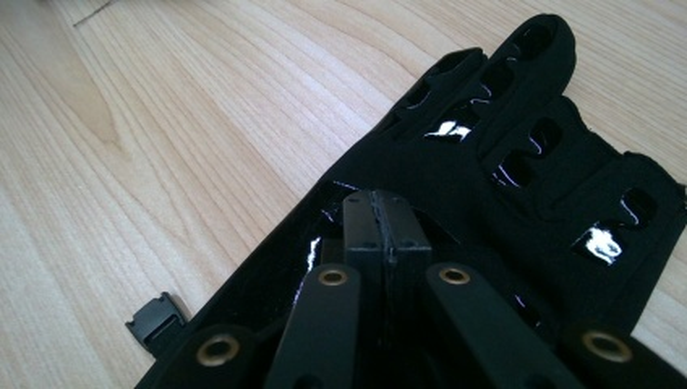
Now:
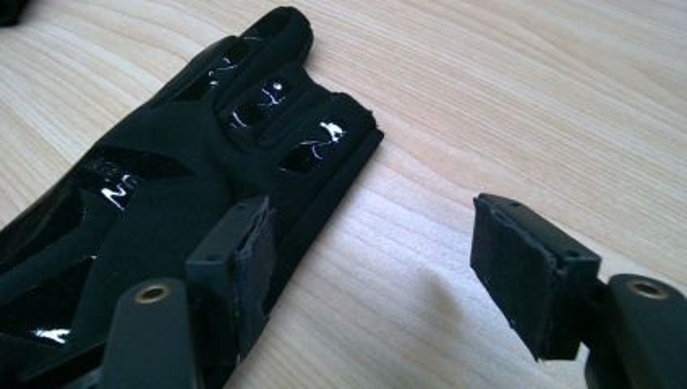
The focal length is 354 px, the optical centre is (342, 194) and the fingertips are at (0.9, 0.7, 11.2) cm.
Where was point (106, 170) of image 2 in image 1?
[349, 215]
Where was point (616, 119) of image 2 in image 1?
out of view
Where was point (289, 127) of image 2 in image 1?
[574, 195]
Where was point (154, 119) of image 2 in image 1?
[403, 158]
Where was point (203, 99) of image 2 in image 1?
[462, 142]
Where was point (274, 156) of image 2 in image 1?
[564, 235]
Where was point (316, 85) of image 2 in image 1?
[592, 133]
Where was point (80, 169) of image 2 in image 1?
[313, 207]
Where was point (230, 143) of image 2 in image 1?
[503, 207]
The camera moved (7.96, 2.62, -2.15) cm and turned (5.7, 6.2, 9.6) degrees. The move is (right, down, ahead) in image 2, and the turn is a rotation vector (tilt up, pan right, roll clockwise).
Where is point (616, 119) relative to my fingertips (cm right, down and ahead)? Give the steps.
In image 1: out of view, so can't triangulate
Depth ≈ 15.7 cm
Right of the camera ≈ 12.3 cm
Down from the camera ≈ -3.4 cm
From the fingertips = (right, down, depth) - fingertips = (12.3, -3.4, 15.7) - (0.9, 0.7, 11.2) = (11.4, -4.1, 4.5) cm
Would the fingertips close on that exact spot? no
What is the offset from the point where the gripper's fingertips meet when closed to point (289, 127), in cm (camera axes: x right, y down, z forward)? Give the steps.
In image 1: (574, 195)
Lens distortion: small
Without the rotation = (574, 195) rotated by (-5.7, -6.2, -9.6) degrees = (523, 196)
Parallax in x = 523 - 289 = 234 px
Pixels from centre = 523 - 342 = 181 px
Depth = (focal length × move right - pixels from centre × move ahead) / parallax = (354 × 7.96 - 181 × (-2.15)) / 234 = (2817.84 - (-389.15)) / 234 = 3206.99 / 234 = 13.7 cm
Right of the camera = (x - centre x) × depth / focal length = (289 - 342) × 13.7 / 354 = -2.1 cm
Down from the camera = (y - centre y) × depth / focal length = (127 - 194) × 13.7 / 354 = -2.6 cm
From the fingertips = (right, down, depth) - fingertips = (-2.1, -2.6, 13.7) - (0.9, 0.7, 11.2) = (-3.0, -3.3, 2.5) cm
Would the fingertips close on that exact spot? no
